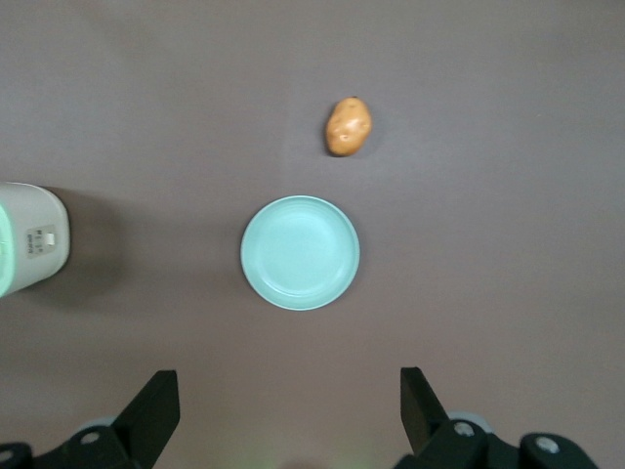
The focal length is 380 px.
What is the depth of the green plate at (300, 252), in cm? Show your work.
Physical size: about 20.2 cm
Opposite edges: (240, 253), (359, 253)
Size in pixels = 359 - 240 = 119 px
Depth = focal length * physical size / size in pixels = 380 * 20.2 / 119 = 64.5 cm
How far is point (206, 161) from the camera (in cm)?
63.3
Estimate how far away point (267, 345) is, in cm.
68.7
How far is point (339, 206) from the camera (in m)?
0.65
